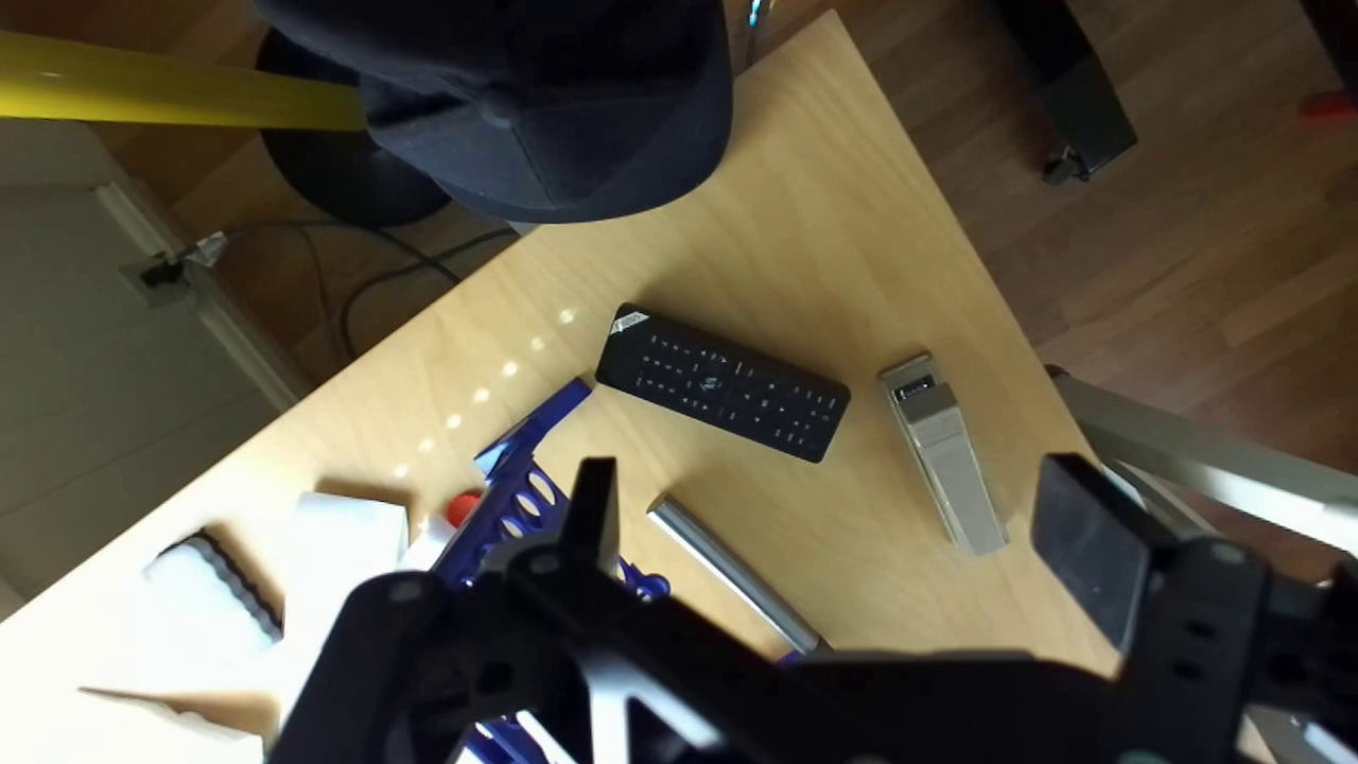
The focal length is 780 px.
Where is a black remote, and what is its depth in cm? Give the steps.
Location: (721, 382)
Opposite edges: (607, 339), (838, 427)
Span in pixels = √((838 - 607)² + (427 - 339)²) = 247 px
Physical span ≈ 15.8 cm
Distance = focal length × physical span / span in pixels = 780 × 15.8 / 247 = 49.9 cm
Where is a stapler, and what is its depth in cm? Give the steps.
Location: (943, 457)
Opposite edges: (905, 362), (991, 552)
Span in pixels = √((991 - 905)² + (552 - 362)²) = 209 px
Physical span ≈ 13.5 cm
Distance = focal length × physical span / span in pixels = 780 × 13.5 / 209 = 50.4 cm
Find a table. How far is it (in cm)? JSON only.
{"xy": [807, 223], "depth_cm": 48.9}
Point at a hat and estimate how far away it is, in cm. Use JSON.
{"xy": [573, 117], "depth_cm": 30.1}
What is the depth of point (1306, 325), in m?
1.201
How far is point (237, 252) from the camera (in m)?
1.271
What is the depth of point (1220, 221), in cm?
116.8
